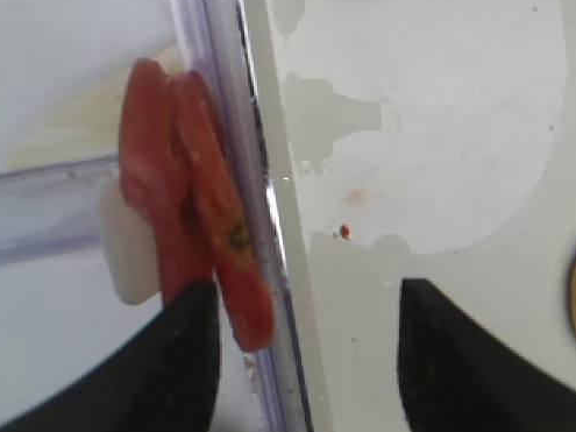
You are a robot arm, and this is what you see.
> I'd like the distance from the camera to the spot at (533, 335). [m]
0.250 m
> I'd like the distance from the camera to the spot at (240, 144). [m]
0.217 m
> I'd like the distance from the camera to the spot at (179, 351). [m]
0.091 m
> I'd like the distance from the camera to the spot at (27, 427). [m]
0.069 m
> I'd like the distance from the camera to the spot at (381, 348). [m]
0.248 m
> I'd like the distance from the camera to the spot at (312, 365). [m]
0.248 m
